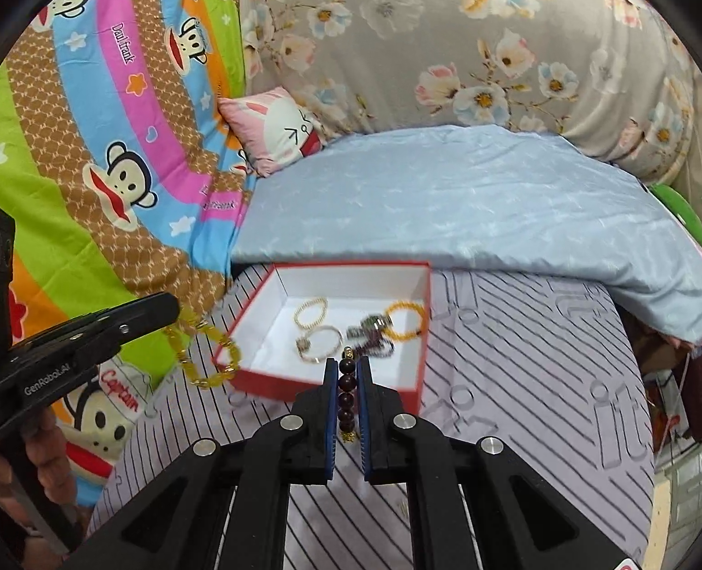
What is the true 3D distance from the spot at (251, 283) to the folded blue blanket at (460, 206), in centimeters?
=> The distance is about 42.0cm.
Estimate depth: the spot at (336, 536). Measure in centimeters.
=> Estimated at 17.8cm.
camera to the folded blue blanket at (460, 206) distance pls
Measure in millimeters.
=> It's about 501mm away.
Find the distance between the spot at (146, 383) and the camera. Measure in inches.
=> Depth: 13.5in.
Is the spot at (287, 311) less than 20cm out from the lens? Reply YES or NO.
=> NO.
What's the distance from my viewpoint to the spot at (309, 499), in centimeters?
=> Estimated at 21.0cm.
